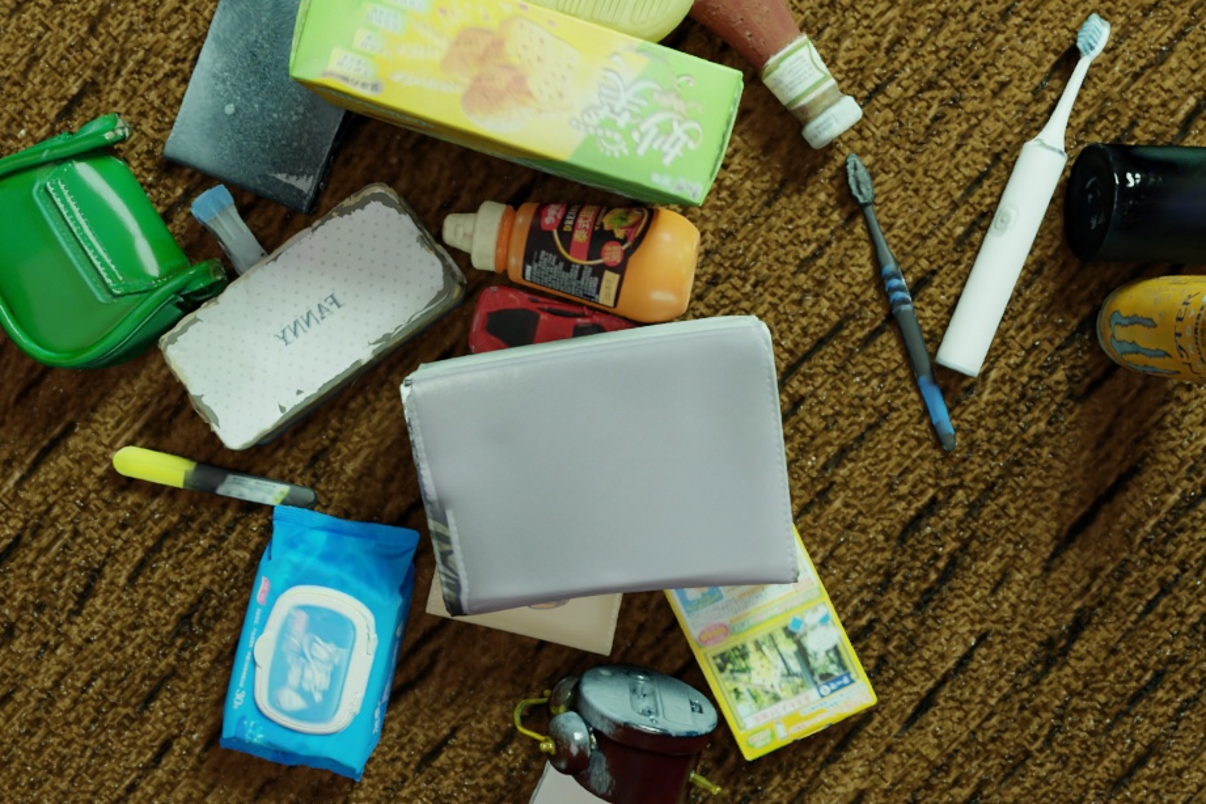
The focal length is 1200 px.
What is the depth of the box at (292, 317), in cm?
70.4
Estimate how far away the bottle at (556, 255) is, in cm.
69.9
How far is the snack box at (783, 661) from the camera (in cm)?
71.7
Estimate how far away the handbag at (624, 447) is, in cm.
66.5
